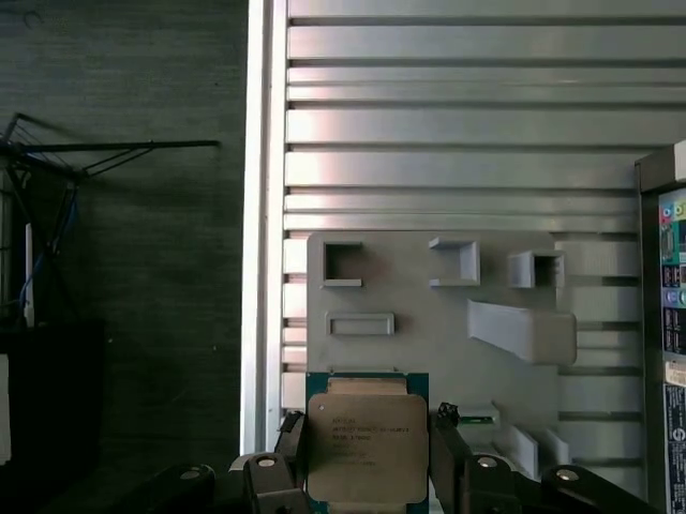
I need to know which is nearer the camera, the point at column 418, row 328 or the cpu @ column 366, row 444.
(A) the cpu @ column 366, row 444 (B) the point at column 418, row 328
A
I need to know which is nearer the camera, the point at column 215, row 35 or the point at column 578, row 38.
(A) the point at column 578, row 38 (B) the point at column 215, row 35
A
I need to know which is nearer the camera, the point at column 668, row 308 or the point at column 197, row 457.
(A) the point at column 668, row 308 (B) the point at column 197, row 457
A
How much is the distance from the point at column 215, row 35 to the point at column 668, row 308?
(A) 0.16 meters (B) 0.32 meters (C) 1.34 meters (D) 0.66 meters
C
Are the camera and the point at column 345, row 20 separated by more than 0.2 meters?
(A) Yes (B) No
A
